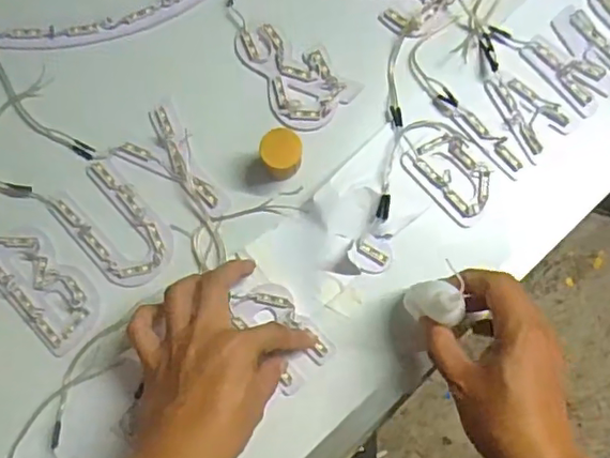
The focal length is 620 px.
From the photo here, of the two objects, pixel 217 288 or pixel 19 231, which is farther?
pixel 19 231

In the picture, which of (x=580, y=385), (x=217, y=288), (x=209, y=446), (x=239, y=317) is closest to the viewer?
(x=209, y=446)

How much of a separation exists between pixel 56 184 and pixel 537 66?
42.7 cm

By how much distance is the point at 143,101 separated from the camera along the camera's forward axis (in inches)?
20.90

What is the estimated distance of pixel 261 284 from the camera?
513 mm

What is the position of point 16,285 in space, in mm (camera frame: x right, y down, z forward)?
(-234, 46, 504)

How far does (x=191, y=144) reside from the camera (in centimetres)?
52.5

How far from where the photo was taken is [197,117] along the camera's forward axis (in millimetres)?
532

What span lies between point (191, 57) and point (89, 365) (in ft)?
0.89

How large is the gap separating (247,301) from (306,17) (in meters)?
0.25

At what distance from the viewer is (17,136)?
52.8 cm

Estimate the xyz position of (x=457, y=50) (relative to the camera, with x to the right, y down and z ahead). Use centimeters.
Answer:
(13.4, -15.7, 54.8)

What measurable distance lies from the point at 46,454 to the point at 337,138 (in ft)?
1.13

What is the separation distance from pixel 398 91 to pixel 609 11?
206mm

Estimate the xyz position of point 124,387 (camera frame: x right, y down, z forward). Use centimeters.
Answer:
(-14.5, 12.8, 50.1)

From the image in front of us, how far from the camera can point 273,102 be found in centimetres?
53.6

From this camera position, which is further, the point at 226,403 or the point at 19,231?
the point at 19,231

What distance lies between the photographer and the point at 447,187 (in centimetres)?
52.2

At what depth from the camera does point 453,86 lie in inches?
21.23

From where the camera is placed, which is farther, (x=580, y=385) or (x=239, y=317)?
(x=580, y=385)

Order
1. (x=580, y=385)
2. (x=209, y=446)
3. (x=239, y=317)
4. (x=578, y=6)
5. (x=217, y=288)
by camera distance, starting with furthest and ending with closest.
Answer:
1. (x=580, y=385)
2. (x=578, y=6)
3. (x=239, y=317)
4. (x=217, y=288)
5. (x=209, y=446)

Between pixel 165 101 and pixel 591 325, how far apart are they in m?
1.06

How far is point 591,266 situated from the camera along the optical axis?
1.28 metres
